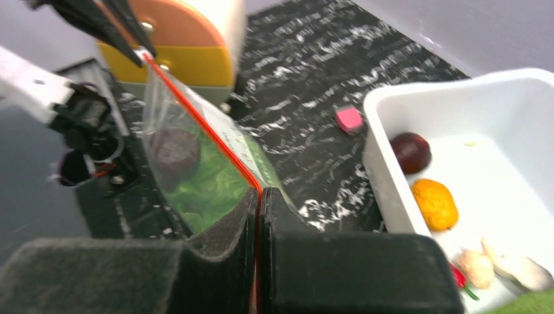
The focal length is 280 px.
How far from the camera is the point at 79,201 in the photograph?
19.73 inches

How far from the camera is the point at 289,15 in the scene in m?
0.80

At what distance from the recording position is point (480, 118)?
0.50 metres

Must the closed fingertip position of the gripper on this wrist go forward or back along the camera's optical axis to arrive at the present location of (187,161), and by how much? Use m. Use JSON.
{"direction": "forward", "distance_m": 0.092}

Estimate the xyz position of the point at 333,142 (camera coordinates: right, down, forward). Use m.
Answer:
(0.110, -0.034, 0.555)

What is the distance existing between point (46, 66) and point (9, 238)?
42.1 cm

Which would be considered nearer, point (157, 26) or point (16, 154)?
point (157, 26)

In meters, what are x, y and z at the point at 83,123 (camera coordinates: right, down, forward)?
(-0.298, -0.056, 0.432)

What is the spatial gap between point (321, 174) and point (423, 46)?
469mm

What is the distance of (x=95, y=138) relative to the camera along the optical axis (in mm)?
458

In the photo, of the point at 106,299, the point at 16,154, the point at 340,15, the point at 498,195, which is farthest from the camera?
the point at 340,15

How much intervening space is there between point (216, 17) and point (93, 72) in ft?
1.44

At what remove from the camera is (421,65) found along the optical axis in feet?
2.21

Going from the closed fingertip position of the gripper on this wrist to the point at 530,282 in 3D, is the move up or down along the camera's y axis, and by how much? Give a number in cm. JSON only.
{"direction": "down", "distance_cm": 14.7}

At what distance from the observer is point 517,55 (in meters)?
0.57

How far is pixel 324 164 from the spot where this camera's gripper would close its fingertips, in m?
0.39

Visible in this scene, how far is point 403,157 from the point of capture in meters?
0.46

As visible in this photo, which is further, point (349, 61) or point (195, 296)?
point (349, 61)

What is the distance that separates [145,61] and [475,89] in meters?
0.47

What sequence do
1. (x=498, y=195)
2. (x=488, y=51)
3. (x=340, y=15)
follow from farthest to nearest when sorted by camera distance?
(x=340, y=15)
(x=488, y=51)
(x=498, y=195)

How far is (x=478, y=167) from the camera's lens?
510 millimetres

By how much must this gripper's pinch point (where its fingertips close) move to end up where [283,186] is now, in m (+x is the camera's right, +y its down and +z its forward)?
(0.020, 0.029, 0.356)

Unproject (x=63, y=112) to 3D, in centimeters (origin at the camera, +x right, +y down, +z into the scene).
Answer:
(-31.8, -7.0, 41.7)

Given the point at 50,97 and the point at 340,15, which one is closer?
the point at 50,97

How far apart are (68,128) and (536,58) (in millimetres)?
853

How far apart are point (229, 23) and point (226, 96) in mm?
125

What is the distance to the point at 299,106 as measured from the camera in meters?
0.61
